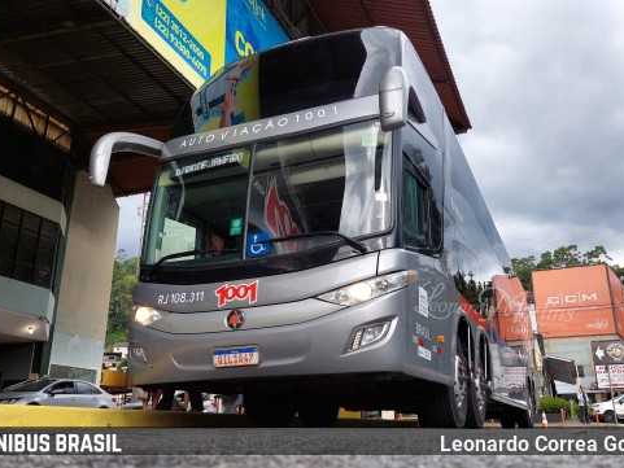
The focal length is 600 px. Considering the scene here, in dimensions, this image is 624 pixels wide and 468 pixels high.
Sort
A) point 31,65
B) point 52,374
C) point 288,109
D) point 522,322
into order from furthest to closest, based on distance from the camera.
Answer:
point 52,374
point 31,65
point 522,322
point 288,109

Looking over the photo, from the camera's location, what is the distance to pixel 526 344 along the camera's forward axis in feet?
34.7

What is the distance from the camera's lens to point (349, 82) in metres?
5.57

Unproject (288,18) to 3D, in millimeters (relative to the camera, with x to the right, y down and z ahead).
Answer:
(-753, -7012, 19744)

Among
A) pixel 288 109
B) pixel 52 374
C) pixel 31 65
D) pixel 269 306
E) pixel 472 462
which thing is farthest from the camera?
pixel 52 374

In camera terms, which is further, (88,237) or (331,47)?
(88,237)

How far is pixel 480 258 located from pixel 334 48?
3459 millimetres

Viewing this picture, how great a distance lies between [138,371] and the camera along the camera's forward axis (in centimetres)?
515

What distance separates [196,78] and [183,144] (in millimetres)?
9132

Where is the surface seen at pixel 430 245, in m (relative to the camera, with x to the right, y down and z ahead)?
(1.05, 0.10, 5.31)

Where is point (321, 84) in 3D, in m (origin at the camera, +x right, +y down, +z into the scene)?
(0.09, -1.41, 5.73)

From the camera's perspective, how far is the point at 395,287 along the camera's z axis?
458 centimetres

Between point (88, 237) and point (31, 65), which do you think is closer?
point (31, 65)

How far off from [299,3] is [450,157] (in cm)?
1600

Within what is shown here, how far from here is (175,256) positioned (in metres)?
5.41

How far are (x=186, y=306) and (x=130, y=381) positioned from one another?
867 mm

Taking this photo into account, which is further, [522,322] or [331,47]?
[522,322]

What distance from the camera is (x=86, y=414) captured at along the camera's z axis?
499cm

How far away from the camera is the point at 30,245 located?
22.1m

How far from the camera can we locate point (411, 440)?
2.13 meters

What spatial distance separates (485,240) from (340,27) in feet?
52.4

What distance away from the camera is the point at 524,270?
7613 centimetres

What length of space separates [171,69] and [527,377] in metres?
10.6
